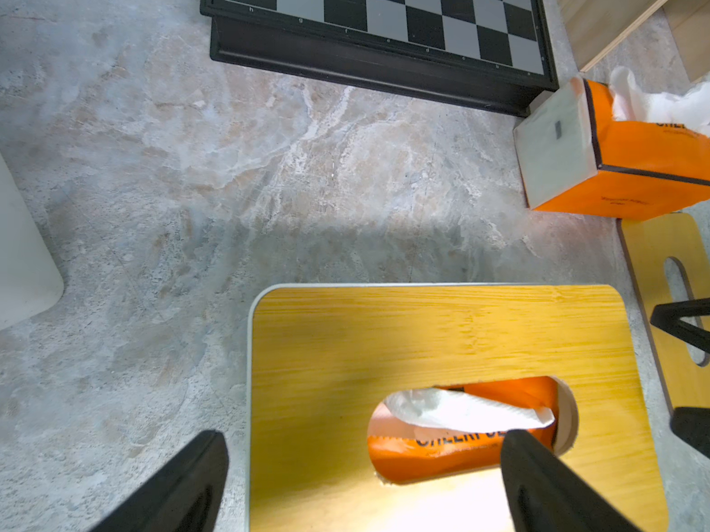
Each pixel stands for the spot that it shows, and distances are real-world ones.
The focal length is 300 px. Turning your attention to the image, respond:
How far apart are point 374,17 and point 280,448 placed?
0.965 feet

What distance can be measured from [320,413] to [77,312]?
17.1 cm

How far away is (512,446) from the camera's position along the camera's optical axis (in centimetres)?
8.6

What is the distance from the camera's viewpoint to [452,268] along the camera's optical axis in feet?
0.863

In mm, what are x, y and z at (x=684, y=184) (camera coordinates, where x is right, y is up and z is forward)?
(282, 66, 252)

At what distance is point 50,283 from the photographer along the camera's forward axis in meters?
0.181

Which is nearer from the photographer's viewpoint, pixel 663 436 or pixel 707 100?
pixel 707 100

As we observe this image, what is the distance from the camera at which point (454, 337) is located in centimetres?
15.7

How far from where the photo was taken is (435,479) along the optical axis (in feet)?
0.448

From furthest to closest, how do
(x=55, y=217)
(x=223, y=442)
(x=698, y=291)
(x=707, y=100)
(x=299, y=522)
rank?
(x=698, y=291), (x=707, y=100), (x=55, y=217), (x=299, y=522), (x=223, y=442)

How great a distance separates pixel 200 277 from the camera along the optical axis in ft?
0.702

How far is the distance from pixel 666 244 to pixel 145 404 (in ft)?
1.680

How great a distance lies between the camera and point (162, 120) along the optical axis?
23.2cm

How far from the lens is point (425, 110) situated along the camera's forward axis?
29.2 centimetres

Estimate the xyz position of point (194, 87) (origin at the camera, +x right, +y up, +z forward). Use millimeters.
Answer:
(-124, 129, 243)

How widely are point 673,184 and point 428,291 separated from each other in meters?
0.262

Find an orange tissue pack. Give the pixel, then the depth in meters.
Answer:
[427,459], 0.143 meters

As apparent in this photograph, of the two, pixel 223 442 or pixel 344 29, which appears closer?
pixel 223 442

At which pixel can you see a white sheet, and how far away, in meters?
(461,412), 0.149 meters
